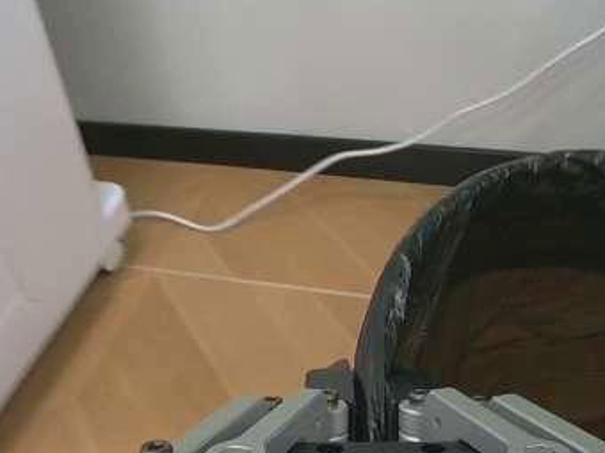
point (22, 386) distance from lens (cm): 75.5
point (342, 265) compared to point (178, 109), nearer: point (342, 265)
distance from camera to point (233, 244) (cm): 91.2
